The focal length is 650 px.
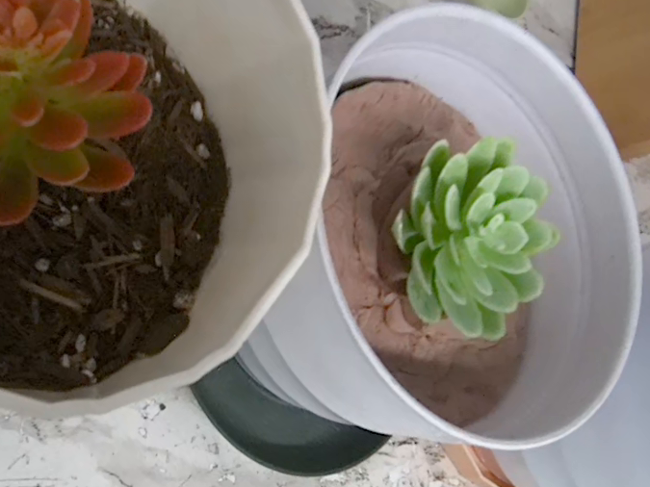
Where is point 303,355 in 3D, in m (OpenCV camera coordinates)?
(-0.008, 0.034, 0.202)

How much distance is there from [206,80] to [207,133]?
15 millimetres

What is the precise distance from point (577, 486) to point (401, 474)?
0.077 m

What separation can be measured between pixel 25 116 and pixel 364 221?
0.387 ft

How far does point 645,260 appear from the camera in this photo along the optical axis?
0.875 feet

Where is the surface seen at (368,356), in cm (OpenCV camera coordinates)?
(1.0, 2.9, 17.5)

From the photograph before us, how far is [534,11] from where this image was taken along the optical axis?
0.451 metres

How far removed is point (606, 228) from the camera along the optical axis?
256mm

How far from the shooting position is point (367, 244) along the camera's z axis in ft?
0.739

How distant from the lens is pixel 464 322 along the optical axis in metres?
0.217

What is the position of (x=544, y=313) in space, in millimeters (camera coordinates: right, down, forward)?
(80, 27, 264)

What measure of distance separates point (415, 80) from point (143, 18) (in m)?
0.103

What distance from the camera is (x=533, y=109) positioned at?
0.260m

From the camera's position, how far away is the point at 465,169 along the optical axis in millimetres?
219

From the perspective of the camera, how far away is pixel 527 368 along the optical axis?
10.01 inches

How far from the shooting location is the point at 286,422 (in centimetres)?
28.1

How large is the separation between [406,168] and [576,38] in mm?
273
